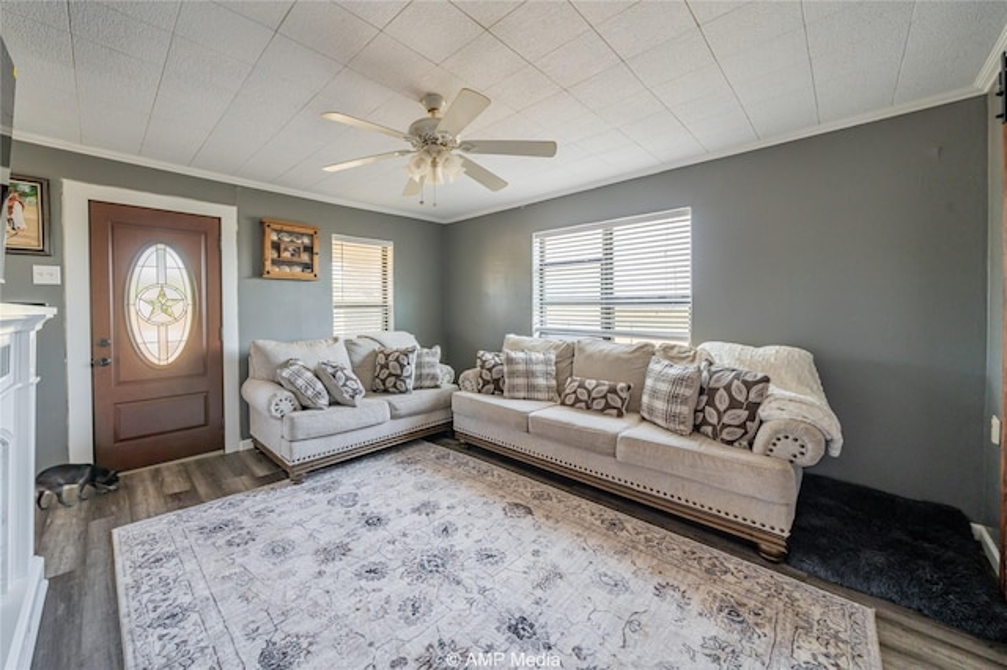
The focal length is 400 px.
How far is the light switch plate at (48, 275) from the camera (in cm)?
290.0
